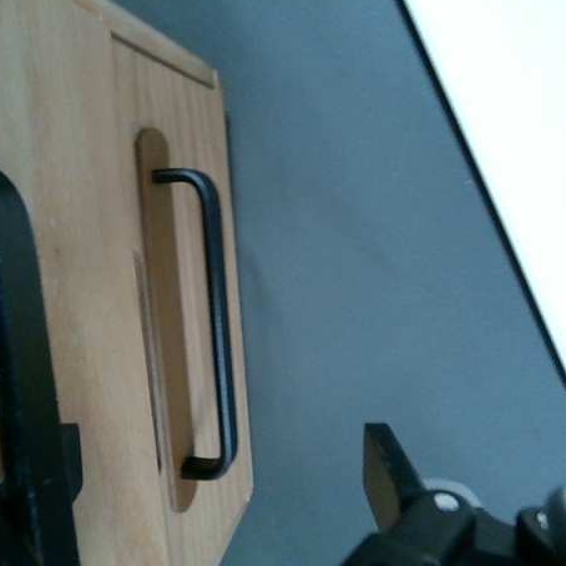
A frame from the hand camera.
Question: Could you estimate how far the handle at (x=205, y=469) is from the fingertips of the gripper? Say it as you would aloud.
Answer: One hundred twenty-six millimetres.

